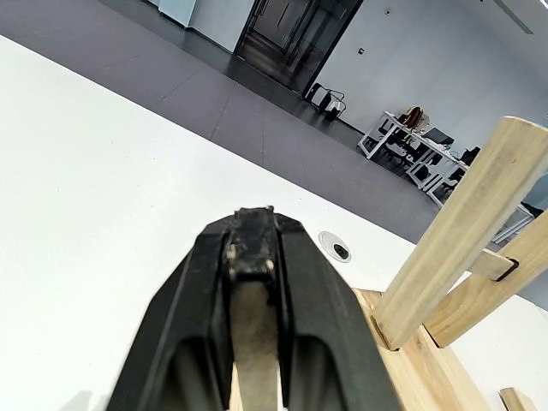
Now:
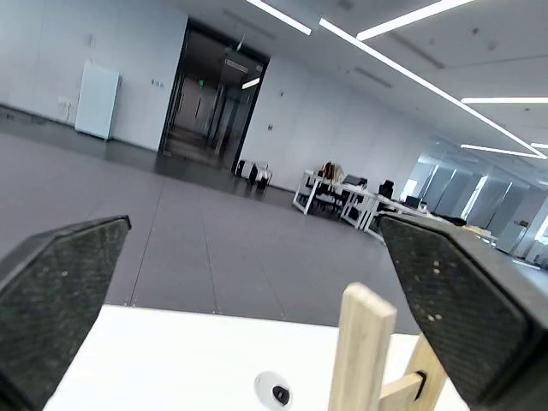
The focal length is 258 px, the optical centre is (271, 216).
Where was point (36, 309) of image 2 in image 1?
on the gripper
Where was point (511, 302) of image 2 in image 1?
on the gripper
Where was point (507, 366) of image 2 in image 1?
on the gripper
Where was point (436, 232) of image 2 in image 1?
on the gripper
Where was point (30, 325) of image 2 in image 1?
on the gripper
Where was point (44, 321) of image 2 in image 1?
on the gripper
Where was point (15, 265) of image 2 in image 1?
on the gripper
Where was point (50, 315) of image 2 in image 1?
on the gripper
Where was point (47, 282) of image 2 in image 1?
on the gripper
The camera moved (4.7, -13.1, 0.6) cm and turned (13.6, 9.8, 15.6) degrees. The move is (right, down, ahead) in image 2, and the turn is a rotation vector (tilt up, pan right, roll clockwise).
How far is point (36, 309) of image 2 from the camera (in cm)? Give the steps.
Match in image 1: it moves with the camera, so can't triangulate
Depth ≈ 5.8 cm
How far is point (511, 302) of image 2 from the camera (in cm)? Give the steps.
Match in image 1: it moves with the camera, so can't triangulate
Depth ≈ 4.8 cm
